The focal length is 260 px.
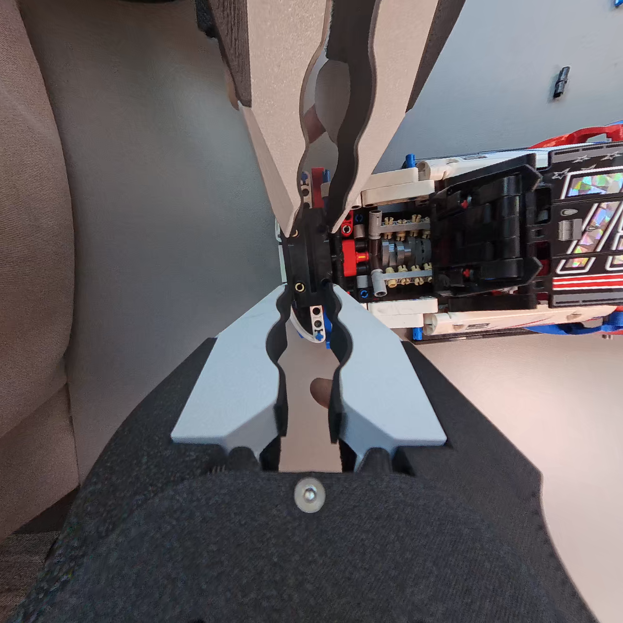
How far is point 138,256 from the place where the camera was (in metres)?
0.201

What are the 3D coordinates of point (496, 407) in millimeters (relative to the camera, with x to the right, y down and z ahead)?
(141, 73, 199)

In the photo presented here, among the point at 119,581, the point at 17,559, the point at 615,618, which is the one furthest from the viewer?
the point at 17,559

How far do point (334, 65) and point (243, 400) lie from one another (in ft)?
0.508

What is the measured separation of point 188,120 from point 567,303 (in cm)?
25.8

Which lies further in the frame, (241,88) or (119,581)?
(241,88)

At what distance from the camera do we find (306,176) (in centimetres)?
15.3

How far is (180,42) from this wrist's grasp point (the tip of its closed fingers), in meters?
0.200

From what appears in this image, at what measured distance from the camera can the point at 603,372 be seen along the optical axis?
0.193m

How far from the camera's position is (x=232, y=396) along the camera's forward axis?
7.3 cm

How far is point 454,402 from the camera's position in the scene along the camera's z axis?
0.236 ft

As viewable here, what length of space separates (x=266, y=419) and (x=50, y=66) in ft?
0.973

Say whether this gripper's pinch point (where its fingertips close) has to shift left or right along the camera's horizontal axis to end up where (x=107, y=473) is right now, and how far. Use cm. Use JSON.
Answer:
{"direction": "left", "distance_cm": 4.4}

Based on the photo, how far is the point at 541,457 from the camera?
201mm

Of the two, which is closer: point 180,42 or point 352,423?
point 352,423

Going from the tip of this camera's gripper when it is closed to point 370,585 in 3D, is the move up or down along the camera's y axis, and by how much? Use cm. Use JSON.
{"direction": "down", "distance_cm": 5.6}

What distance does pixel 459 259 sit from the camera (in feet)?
0.412

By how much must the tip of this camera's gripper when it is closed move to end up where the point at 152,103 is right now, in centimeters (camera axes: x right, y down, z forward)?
(-11.5, -13.6, 3.6)

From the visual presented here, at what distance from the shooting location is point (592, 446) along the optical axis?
0.652 feet

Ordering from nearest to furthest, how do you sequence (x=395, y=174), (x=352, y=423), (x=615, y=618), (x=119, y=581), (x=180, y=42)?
1. (x=119, y=581)
2. (x=352, y=423)
3. (x=395, y=174)
4. (x=180, y=42)
5. (x=615, y=618)

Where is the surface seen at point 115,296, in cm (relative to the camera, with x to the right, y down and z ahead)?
(-15.4, -1.2, 20.4)

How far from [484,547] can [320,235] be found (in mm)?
139

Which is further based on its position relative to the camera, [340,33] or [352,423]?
[340,33]

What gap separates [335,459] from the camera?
0.687 ft

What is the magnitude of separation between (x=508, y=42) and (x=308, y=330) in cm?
23.4

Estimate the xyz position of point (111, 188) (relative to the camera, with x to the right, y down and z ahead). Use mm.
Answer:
(-150, -92, 196)

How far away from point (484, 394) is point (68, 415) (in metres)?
0.334
